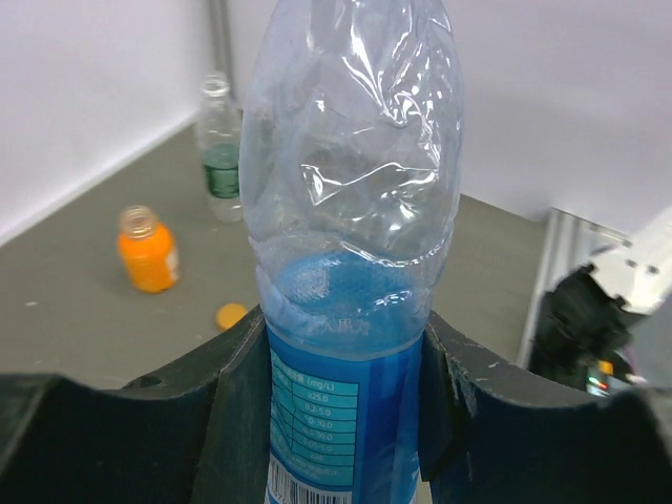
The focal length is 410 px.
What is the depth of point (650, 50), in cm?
54.4
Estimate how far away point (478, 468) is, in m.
0.067
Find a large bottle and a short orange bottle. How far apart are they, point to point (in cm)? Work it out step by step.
Large bottle: at (217, 126), depth ≈ 52.6 cm
Short orange bottle: at (145, 242), depth ≈ 49.3 cm
Difference in the image plane ≈ 16.8 cm
Depth difference = 52.6 - 49.3 = 3.3 cm
Total distance = sqrt(difference in the image plane^2 + depth difference^2) = sqrt(16.8^2 + 3.3^2) = 17.1 cm
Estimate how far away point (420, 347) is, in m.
0.111
